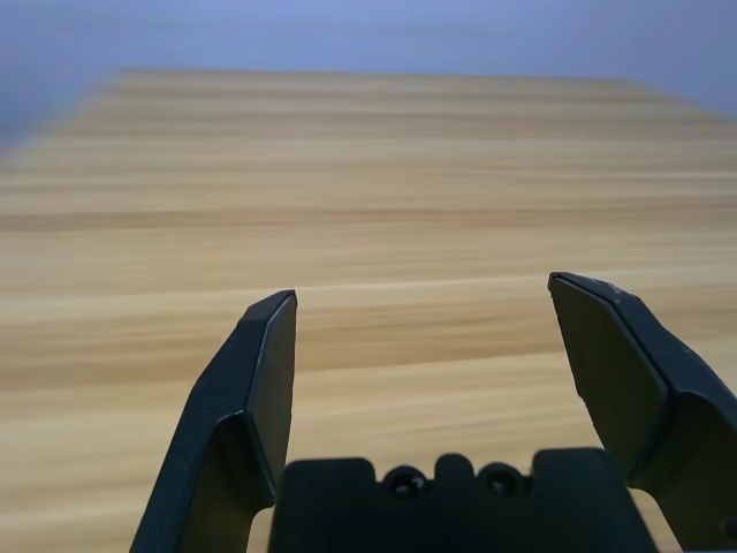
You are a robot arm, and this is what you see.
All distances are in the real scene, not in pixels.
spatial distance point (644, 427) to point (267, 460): 6.9 cm
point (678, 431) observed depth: 7.7 cm
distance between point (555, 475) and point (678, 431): 3.3 cm
